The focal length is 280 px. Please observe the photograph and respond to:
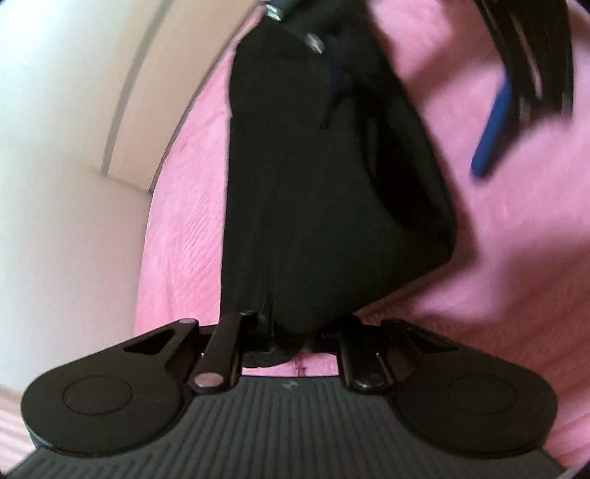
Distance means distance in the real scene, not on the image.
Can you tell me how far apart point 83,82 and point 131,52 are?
29.8 centimetres

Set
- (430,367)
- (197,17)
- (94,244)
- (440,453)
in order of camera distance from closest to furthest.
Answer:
(440,453) → (430,367) → (197,17) → (94,244)

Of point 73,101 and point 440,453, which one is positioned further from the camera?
point 73,101

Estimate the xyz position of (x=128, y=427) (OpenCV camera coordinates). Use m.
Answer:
(-0.036, 0.040, 0.043)

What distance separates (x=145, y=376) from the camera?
0.198 feet

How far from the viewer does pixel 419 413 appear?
50 mm

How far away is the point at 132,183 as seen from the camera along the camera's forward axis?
4.506 feet

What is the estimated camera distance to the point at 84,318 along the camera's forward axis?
863mm

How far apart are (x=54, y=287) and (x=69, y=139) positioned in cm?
80.5

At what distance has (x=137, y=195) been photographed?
134.9 cm

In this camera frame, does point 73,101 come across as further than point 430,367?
Yes

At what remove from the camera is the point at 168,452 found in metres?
0.041

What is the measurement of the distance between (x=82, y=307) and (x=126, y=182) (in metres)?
0.762

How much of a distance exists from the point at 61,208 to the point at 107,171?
1.266 ft

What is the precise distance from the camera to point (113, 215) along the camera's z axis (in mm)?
1188

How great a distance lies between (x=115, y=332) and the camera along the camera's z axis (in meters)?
0.931

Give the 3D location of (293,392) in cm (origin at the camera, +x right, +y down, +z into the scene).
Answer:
(0.1, 3.7, 6.2)

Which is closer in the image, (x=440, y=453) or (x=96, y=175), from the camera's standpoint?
(x=440, y=453)

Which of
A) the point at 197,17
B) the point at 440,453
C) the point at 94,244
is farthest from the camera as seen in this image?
the point at 94,244

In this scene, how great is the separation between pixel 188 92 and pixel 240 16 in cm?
40.6

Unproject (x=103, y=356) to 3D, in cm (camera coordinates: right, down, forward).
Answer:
(-5.6, 3.4, 6.4)

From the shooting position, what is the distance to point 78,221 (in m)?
1.031
